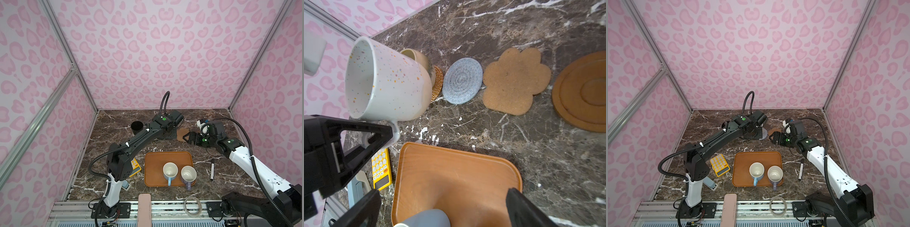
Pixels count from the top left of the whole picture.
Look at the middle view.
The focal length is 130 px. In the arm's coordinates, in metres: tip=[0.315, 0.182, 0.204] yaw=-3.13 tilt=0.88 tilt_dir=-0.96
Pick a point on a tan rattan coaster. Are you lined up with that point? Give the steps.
Tan rattan coaster: pixel (437, 82)
Where the gripper would land if lowered vertically: (498, 168)
Offset right in the picture ≈ -0.138 m
Offset up in the picture ≈ 0.199 m
Picture right, in the arm's axes = (cos(yaw), sin(yaw)) = (cos(-3.13), sin(-3.13)) = (-1.000, -0.012)
Picture up, in the arm's axes = (-sin(yaw), cos(yaw)) = (0.012, -1.000)
Move = offset right * picture right + offset up * picture up = -0.138 * (-1.000, -0.012) + 0.199 * (0.012, -1.000) = (0.140, -0.197) m
New position = tip + move = (0.315, 0.182) + (0.140, -0.197) = (0.455, -0.015) m
Distance to move = sqrt(0.140^2 + (-0.197)^2) = 0.242 m
Lined up (within 0.02 m)? 0.242 >= 0.02, so no
